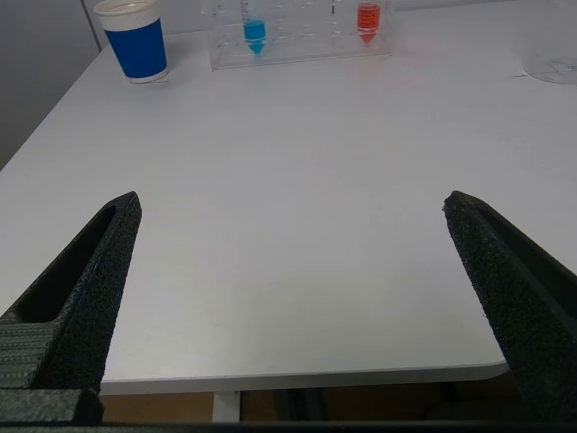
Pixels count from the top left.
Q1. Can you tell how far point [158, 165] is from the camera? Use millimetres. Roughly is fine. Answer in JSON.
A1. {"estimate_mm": 362}

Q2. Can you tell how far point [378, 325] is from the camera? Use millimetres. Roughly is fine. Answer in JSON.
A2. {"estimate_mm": 231}

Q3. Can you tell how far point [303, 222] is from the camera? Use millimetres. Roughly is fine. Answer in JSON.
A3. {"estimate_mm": 296}

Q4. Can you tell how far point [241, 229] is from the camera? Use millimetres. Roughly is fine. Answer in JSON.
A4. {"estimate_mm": 294}

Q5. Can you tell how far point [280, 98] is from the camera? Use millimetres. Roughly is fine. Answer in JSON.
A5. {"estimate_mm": 440}

